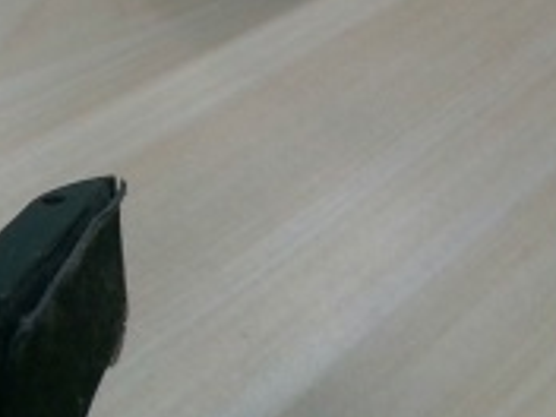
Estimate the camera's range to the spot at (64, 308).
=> 3.1 inches
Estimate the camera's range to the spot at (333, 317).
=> 6.5 inches
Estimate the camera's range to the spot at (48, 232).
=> 3.3 inches
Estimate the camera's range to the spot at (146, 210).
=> 7.1 inches
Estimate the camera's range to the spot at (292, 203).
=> 7.2 inches
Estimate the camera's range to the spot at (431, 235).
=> 7.1 inches
